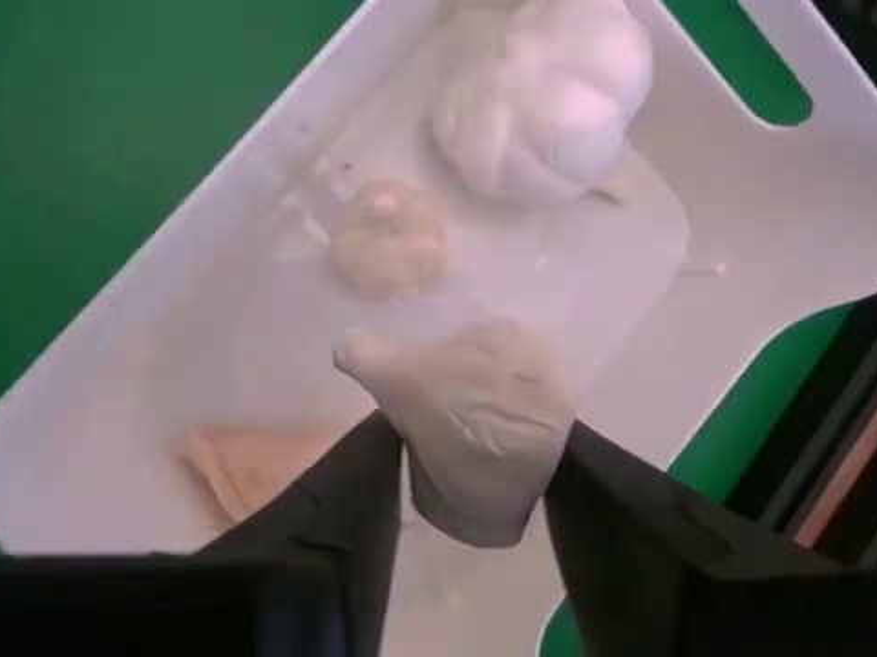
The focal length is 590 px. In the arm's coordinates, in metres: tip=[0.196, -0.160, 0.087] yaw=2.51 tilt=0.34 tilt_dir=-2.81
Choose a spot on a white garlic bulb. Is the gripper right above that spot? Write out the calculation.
White garlic bulb: at (472, 420)
Going straight down, the gripper lands at: (476, 431)
Error right in the picture ≈ -0.007 m
Error up in the picture ≈ 0.007 m
Picture right, in the arm's axes = (cos(yaw), sin(yaw)) = (cos(2.51), sin(2.51)) = (-0.807, 0.590)
Picture up, in the arm's axes = (-sin(yaw), cos(yaw)) = (-0.590, -0.807)
Move = error right × picture right + error up × picture up = -0.007 × (-0.807, 0.590) + 0.007 × (-0.590, -0.807) = (0.002, -0.010) m
Goal = tip + move = (0.196, -0.160) + (0.002, -0.010) = (0.198, -0.170) m
Length of the move = √(0.002² + (-0.010)²) = 0.010 m
Lined up (within 0.02 m)? 0.010 < 0.02, so yes
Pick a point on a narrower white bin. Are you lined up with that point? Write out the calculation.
Narrower white bin: at (784, 201)
Going straight down, the gripper lands at: (476, 431)
Error right in the picture ≈ 0.106 m
Error up in the picture ≈ 0.052 m
Picture right, in the arm's axes = (cos(yaw), sin(yaw)) = (cos(2.51), sin(2.51)) = (-0.807, 0.590)
Picture up, in the arm's axes = (-sin(yaw), cos(yaw)) = (-0.590, -0.807)
Move = error right × picture right + error up × picture up = 0.106 × (-0.807, 0.590) + 0.052 × (-0.590, -0.807) = (-0.116, 0.021) m
Goal = tip + move = (0.196, -0.160) + (-0.116, 0.021) = (0.080, -0.139) m
Length of the move = √((-0.116)² + 0.021²) = 0.118 m
Lined up (within 0.02 m)? 0.118 ≥ 0.02, so no
